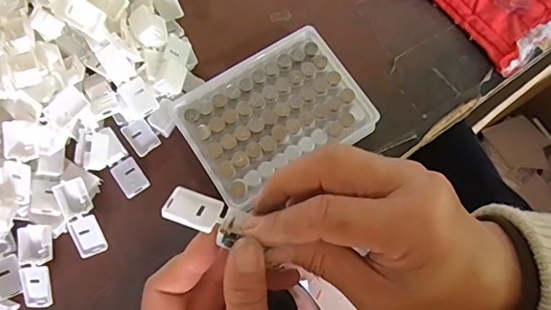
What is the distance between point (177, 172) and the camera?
1.153 ft

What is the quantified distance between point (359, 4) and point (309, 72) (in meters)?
0.099

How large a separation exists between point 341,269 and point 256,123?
0.144 metres

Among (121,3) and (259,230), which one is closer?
(259,230)

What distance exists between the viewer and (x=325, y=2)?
1.307ft

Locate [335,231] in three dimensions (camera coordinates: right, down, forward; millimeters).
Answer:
(26, 34, 202)

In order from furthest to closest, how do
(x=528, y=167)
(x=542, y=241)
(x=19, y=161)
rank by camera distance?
1. (x=528, y=167)
2. (x=19, y=161)
3. (x=542, y=241)

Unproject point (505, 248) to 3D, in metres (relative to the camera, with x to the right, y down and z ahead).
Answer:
(0.119, 0.049, 0.238)

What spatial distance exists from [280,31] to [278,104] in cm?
8.3

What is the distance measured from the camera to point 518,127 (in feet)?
3.412

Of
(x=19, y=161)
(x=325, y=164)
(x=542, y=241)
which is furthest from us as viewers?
(x=19, y=161)

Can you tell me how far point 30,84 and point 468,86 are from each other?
1.087 ft

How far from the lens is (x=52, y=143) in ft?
1.049

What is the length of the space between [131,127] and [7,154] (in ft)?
0.279

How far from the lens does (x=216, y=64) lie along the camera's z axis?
0.378 meters

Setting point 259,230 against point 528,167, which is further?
point 528,167

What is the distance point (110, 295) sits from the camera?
323 mm

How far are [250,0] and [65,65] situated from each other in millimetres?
164

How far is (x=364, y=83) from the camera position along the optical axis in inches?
14.90

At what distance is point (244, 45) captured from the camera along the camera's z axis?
1.270ft

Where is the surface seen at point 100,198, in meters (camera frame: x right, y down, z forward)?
(-0.131, 0.033, 0.342)

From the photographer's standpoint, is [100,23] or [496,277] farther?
[100,23]

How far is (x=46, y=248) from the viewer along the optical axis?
12.46 inches
